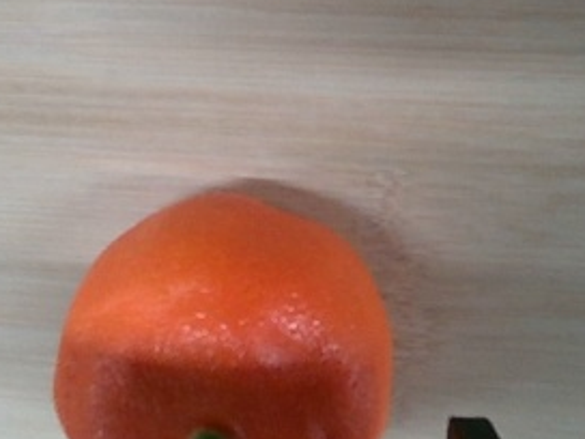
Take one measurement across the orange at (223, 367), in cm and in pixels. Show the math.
Actual size ≈ 7.0 cm
Edge pixels: (68, 316), (384, 421)
Size in pixels = sqrt((384 - 68)^2 + (421 - 316)^2) = 333 px
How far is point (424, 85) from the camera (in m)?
0.19
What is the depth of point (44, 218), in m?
0.21
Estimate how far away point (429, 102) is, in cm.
19.3
